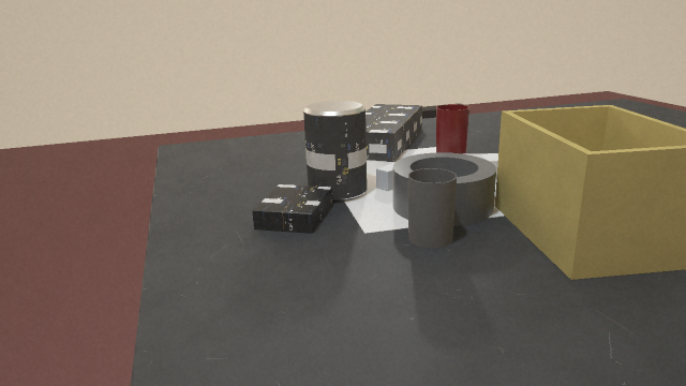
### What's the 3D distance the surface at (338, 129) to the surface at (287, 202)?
102 millimetres

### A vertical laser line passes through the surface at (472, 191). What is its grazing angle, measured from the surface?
0°

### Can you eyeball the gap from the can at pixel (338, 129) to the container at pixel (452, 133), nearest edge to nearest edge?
138 millimetres

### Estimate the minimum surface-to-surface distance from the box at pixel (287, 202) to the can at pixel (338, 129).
4 millimetres

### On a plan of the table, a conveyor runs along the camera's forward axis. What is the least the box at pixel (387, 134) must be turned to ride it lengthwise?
20°

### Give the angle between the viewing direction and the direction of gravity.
70°

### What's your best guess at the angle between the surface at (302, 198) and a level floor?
0°

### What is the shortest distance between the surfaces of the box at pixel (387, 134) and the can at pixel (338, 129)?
104 millimetres

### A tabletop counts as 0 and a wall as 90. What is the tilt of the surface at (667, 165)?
90°

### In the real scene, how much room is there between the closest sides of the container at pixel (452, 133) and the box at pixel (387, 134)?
57 millimetres

